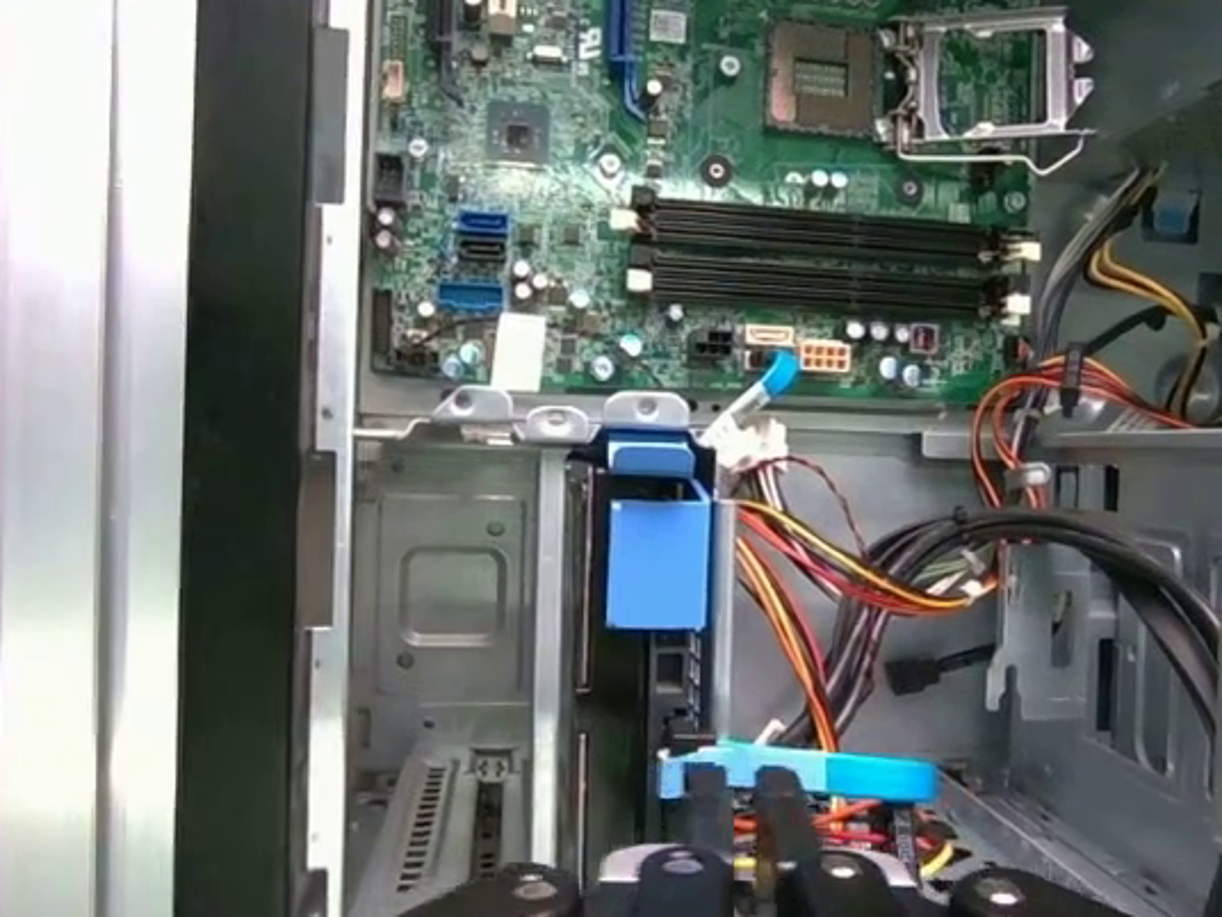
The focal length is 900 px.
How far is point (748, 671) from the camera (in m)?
0.343
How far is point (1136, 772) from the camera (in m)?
0.282
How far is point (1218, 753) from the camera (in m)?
0.205
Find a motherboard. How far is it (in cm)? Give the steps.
Pixel: (650, 99)
Endpoints: (376, 131), (998, 150)
Span in pixels = sqrt((998 - 376)^2 + (150 - 131)^2) = 622 px
True span ≈ 22.5 cm
Depth = focal length * true span / span in pixels = 900 * 22.5 / 622 = 32.6 cm
